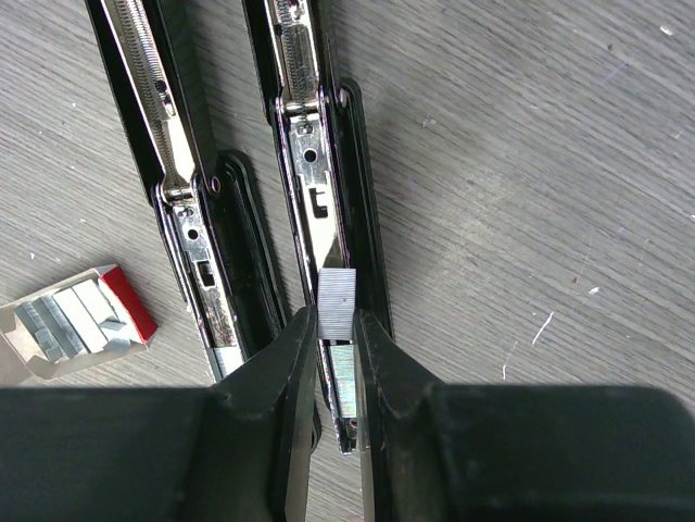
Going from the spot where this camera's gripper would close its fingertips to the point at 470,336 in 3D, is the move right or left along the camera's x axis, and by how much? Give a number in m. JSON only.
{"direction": "right", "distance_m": 0.058}

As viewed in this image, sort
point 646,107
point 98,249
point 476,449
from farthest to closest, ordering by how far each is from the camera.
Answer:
point 98,249, point 646,107, point 476,449

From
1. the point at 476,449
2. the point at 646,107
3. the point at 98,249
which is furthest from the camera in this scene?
the point at 98,249

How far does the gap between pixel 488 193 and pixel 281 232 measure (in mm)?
83

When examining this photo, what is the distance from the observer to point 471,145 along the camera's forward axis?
0.505 ft

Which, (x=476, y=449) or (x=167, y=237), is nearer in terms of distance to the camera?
(x=476, y=449)

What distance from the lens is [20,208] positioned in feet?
0.626

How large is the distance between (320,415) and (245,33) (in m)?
0.173

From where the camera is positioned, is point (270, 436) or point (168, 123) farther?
point (168, 123)

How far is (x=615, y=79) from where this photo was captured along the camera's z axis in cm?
13.9

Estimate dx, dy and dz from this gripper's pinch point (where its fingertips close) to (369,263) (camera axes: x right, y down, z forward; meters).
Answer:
(0.013, -0.019, 0.011)

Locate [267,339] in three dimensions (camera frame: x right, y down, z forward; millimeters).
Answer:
(-31, 31, 180)

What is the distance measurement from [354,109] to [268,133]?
0.036m

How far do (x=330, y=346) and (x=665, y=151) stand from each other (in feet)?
0.445

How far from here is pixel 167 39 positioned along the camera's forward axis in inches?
5.10

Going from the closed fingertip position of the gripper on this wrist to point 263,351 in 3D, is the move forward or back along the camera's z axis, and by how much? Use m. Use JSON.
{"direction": "back", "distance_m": 0.047}

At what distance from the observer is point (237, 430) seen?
45 mm

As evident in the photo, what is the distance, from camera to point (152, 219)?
0.184 metres

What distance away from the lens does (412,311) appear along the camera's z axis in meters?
0.184

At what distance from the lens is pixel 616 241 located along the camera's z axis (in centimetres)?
16.0

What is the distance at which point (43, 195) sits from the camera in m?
0.186

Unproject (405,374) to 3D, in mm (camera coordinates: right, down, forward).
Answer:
(13, 22, 87)

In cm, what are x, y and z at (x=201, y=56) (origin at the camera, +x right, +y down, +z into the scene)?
(-5.1, -7.6, 15.4)

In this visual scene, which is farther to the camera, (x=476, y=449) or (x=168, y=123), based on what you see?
(x=168, y=123)

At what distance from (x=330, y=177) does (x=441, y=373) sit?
10.8 cm

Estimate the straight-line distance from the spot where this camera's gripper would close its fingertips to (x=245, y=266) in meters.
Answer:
0.044

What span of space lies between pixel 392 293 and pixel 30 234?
0.168 meters
